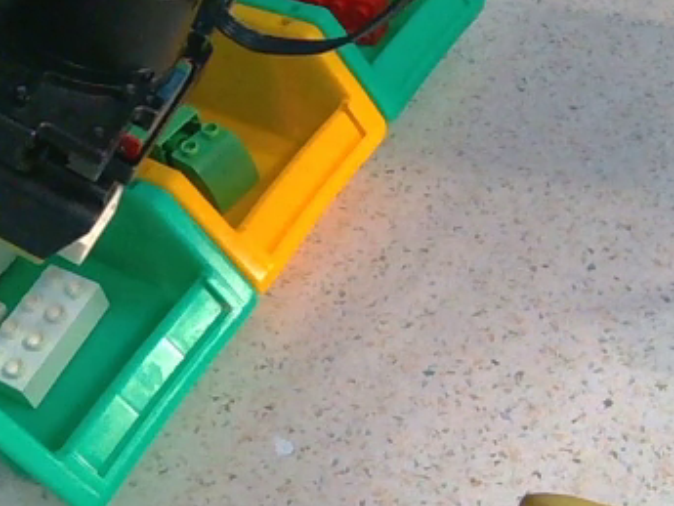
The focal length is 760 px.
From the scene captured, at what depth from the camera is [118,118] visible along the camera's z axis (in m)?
0.202

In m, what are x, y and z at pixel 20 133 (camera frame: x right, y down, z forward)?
(-0.082, -0.031, 0.188)

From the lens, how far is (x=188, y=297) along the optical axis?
1.055ft

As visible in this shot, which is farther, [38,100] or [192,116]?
[192,116]

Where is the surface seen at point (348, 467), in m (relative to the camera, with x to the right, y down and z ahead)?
(0.004, 0.090, 0.323)

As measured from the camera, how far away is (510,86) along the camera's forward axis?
0.459 metres

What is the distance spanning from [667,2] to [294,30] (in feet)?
0.846

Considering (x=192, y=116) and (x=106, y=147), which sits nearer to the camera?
(x=106, y=147)

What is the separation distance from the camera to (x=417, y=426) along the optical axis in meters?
0.333

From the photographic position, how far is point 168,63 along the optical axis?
0.703ft

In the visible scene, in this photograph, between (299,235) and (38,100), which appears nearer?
(38,100)

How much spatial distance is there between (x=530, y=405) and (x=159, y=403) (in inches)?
6.22

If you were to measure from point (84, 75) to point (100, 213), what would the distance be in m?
0.042

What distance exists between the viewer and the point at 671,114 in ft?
1.439

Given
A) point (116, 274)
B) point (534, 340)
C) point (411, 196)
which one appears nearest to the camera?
point (534, 340)

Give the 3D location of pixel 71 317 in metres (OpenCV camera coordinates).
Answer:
(-0.126, 0.031, 0.347)

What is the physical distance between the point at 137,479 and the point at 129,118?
0.182 m

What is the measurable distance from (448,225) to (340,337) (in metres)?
0.085

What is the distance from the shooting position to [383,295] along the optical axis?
1.227 feet

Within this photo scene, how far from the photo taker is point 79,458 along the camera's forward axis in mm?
282

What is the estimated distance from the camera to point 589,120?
17.32 inches

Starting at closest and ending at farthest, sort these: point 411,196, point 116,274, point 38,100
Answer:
point 38,100 → point 116,274 → point 411,196

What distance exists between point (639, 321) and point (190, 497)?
21.4 cm
